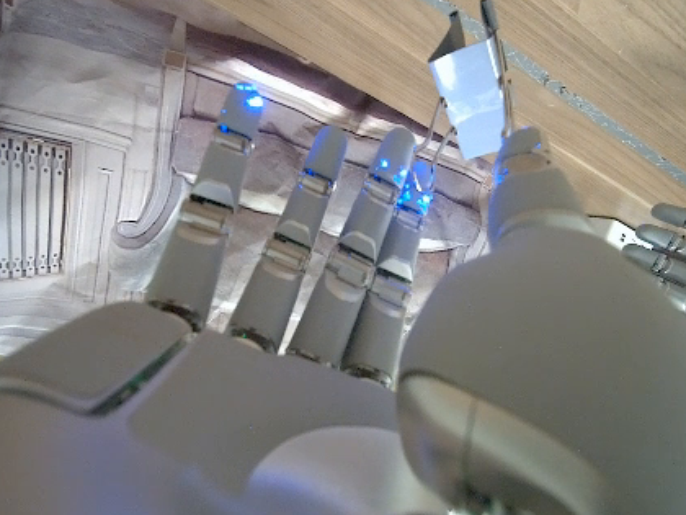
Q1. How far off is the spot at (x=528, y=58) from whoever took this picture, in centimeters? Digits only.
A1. 36.0

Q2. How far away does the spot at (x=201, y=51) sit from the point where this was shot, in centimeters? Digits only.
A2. 48.7

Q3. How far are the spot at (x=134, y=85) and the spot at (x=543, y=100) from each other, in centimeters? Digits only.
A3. 48.5

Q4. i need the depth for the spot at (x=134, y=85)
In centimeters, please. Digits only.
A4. 45.4

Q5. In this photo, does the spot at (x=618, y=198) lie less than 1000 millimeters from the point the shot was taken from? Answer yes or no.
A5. yes

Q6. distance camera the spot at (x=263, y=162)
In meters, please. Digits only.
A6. 0.580

